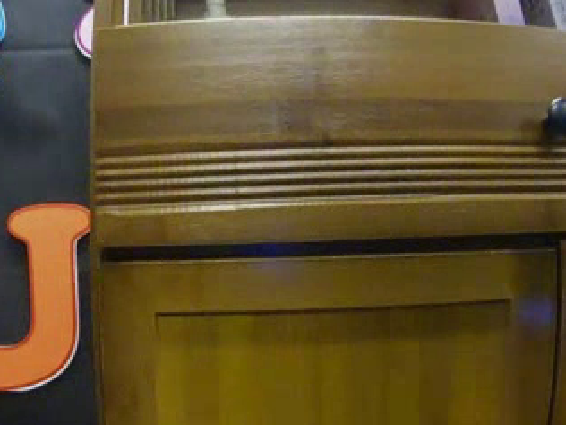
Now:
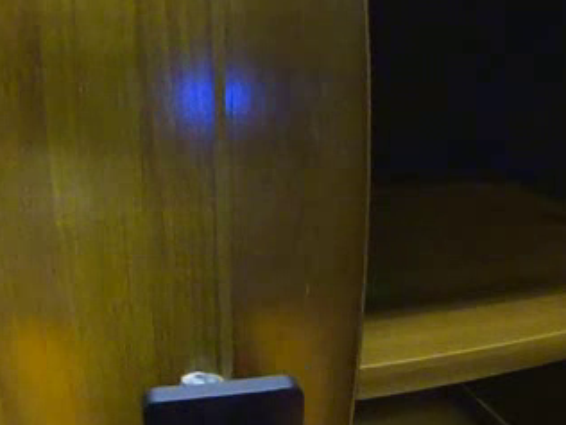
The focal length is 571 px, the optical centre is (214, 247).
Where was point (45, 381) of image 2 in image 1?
out of view
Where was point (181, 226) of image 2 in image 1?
out of view
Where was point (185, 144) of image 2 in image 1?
out of view
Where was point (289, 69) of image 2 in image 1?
out of view
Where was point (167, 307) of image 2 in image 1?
out of view
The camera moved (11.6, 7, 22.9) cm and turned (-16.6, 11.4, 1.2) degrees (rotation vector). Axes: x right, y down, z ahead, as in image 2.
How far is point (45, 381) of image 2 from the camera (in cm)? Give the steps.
Match in image 1: out of view, so can't triangulate
Depth by eye ≈ 13.0 cm
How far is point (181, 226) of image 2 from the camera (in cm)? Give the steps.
Match in image 1: out of view, so can't triangulate
Depth by eye ≈ 12.4 cm
